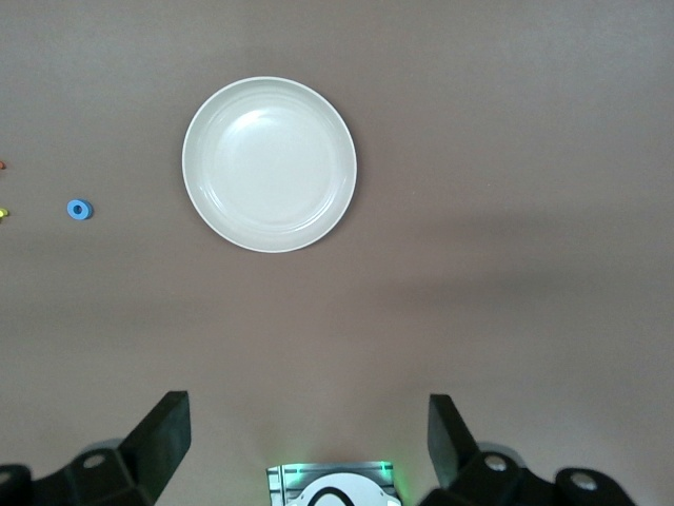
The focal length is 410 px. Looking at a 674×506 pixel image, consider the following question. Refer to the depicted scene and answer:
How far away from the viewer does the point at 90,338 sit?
0.556 meters

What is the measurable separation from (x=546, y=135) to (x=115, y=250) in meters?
0.554

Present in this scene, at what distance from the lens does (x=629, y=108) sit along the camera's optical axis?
0.480 m

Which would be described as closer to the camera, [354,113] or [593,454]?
[354,113]

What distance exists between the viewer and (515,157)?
19.46 inches

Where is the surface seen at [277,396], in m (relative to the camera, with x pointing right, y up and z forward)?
(-0.090, -0.206, 0.591)

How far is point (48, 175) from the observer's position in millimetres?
487

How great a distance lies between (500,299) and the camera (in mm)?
551

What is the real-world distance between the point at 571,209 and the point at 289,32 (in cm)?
40.4

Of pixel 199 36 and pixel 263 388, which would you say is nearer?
pixel 199 36

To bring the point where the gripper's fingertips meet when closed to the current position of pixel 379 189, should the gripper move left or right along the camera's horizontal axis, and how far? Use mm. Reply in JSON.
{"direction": "right", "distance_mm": 60}

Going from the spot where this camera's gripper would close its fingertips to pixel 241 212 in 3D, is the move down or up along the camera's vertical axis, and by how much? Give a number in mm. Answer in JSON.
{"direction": "up", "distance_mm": 111}

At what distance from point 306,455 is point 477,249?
1.320 ft

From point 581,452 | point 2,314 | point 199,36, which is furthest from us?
point 581,452

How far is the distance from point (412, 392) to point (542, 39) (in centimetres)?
48.1

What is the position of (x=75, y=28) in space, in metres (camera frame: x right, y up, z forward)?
(-0.289, 0.246, 0.441)

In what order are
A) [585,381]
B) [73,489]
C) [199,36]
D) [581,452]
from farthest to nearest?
[581,452]
[585,381]
[199,36]
[73,489]

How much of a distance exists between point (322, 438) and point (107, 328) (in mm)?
346

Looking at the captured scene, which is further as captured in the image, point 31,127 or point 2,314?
point 2,314

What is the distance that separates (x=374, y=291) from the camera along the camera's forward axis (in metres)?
0.544

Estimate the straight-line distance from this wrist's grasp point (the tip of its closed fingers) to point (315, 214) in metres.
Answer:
0.354

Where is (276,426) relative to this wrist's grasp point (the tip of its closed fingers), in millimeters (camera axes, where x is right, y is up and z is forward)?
(-84, -196, 442)

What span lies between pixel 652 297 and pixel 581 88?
0.305 metres

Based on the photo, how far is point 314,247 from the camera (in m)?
0.522

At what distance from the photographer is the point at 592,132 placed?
0.487 meters

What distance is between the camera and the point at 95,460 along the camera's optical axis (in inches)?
4.12

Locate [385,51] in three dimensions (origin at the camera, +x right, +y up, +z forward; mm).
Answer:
(52, 229, 456)
